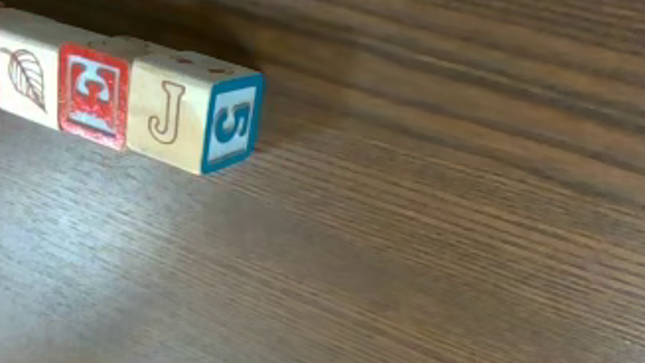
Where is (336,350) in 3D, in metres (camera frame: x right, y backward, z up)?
(0.005, -0.227, -0.061)

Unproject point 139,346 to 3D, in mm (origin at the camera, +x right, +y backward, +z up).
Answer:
(-81, -273, -73)

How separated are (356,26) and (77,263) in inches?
6.55

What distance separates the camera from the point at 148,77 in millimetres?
195

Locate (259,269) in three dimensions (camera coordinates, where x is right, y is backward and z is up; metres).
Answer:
(-0.023, -0.234, -0.033)

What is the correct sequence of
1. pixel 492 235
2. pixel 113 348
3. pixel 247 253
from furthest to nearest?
1. pixel 113 348
2. pixel 247 253
3. pixel 492 235

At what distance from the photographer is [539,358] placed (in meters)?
0.195

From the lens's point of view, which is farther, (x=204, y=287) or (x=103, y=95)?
(x=204, y=287)

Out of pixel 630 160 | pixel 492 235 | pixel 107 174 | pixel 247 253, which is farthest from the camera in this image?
pixel 107 174

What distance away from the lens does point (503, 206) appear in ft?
0.618

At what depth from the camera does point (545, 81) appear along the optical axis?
176 millimetres

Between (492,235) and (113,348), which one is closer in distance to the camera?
(492,235)

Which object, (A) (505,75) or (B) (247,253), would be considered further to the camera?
(B) (247,253)

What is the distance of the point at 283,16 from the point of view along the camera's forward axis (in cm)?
20.4

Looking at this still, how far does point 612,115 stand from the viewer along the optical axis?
17.1 cm

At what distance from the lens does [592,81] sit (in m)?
0.171

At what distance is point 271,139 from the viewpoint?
218 mm

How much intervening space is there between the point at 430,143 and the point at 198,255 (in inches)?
4.06

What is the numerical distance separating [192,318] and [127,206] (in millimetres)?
53

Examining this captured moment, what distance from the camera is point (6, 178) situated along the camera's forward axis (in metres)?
0.284

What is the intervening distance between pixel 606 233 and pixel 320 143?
0.088 metres

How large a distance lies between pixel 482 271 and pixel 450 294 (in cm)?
1.3

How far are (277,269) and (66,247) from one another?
0.110m
